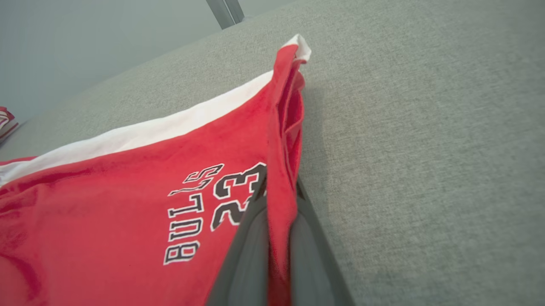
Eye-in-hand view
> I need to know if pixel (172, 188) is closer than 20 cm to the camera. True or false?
true
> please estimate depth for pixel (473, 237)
Approximately 9.1 cm.
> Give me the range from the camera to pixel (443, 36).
Around 15.5 cm.
